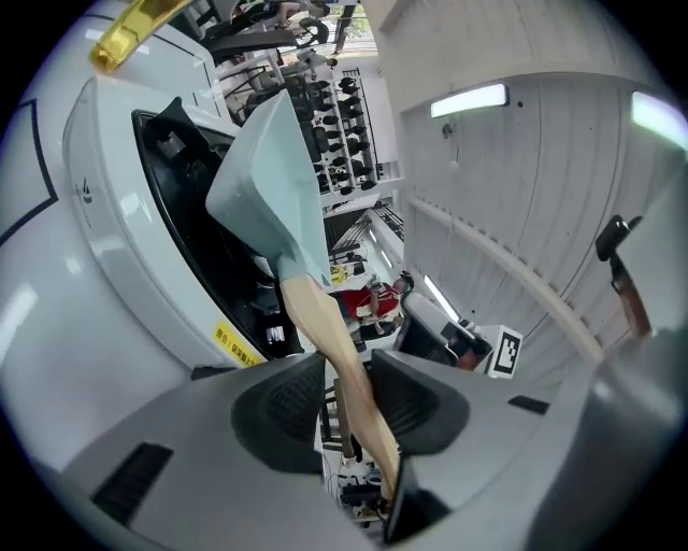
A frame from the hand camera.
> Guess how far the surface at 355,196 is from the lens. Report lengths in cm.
298.0 centimeters
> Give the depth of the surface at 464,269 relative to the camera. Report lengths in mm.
2417 millimeters
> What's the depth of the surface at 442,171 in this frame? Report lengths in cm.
223.4 centimeters
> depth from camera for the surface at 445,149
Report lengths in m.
1.927 meters
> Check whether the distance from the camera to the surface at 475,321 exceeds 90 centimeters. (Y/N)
Y
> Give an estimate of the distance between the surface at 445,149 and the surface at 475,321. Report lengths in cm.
290.1 centimeters
